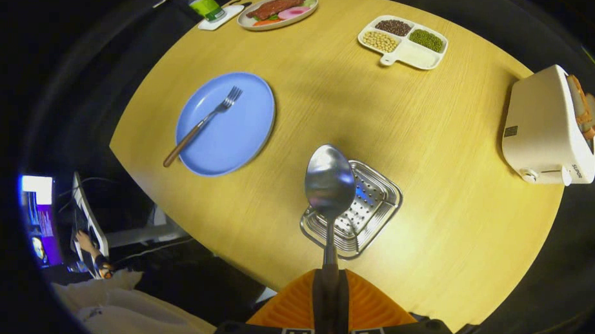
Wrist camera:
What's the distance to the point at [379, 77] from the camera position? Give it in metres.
0.309

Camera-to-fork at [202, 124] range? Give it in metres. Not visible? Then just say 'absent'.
0.359

